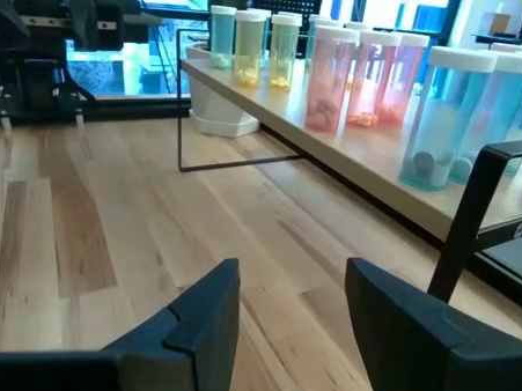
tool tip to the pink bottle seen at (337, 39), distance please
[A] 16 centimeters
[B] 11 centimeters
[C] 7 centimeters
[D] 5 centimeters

[A] 16 centimeters

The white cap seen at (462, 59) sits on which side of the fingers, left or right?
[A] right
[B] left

[A] right

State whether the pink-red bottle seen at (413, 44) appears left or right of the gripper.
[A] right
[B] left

[A] right

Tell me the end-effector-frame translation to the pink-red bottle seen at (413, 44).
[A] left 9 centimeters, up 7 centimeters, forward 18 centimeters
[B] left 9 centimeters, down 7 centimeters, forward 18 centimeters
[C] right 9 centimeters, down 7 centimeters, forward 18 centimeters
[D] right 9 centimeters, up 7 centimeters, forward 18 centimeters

[D] right 9 centimeters, up 7 centimeters, forward 18 centimeters

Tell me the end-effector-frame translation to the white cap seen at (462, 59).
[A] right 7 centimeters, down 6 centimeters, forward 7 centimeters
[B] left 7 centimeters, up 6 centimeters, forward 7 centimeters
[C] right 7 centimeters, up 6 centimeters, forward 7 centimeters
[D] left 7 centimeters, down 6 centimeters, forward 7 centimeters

[C] right 7 centimeters, up 6 centimeters, forward 7 centimeters

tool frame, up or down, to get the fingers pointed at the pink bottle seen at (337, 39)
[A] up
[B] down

[A] up

